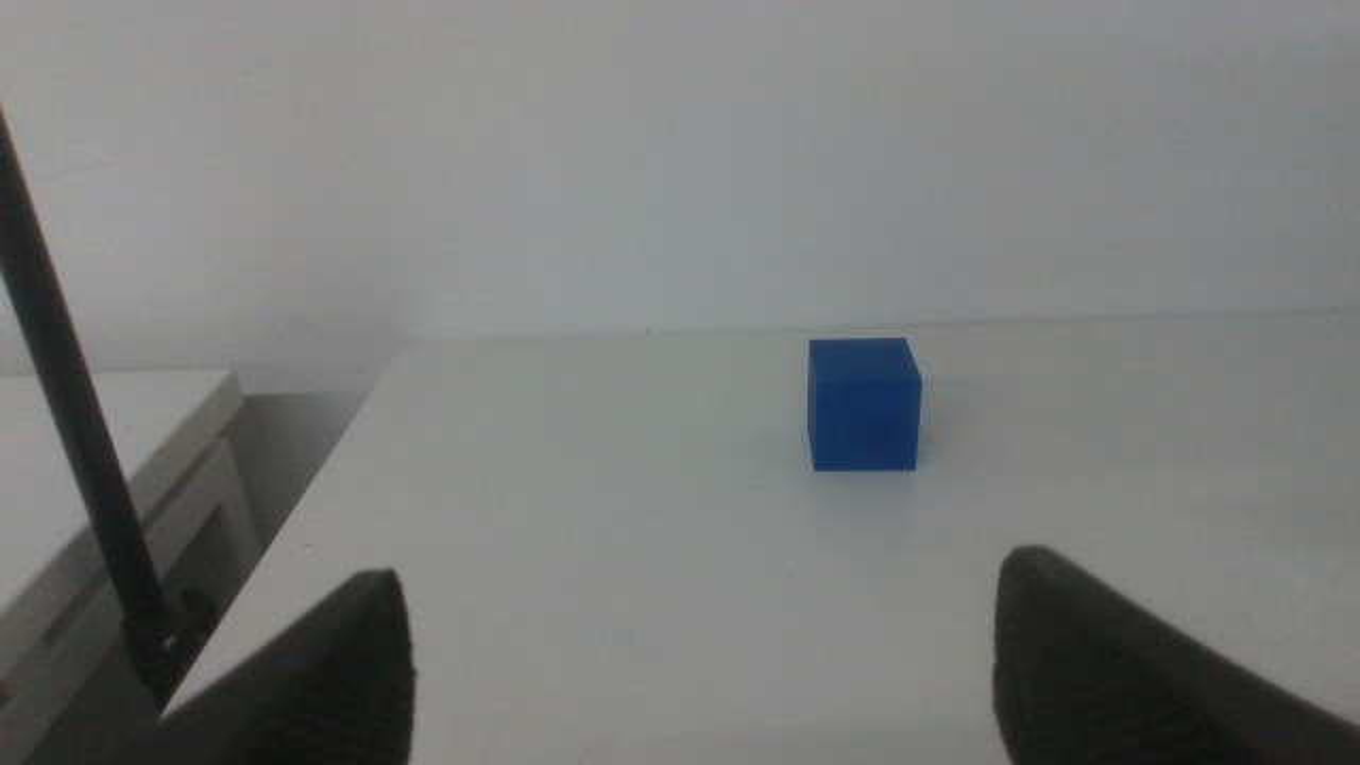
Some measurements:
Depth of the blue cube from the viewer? Approximately 46.4 centimeters
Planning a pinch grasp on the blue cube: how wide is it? Approximately 5.4 centimeters
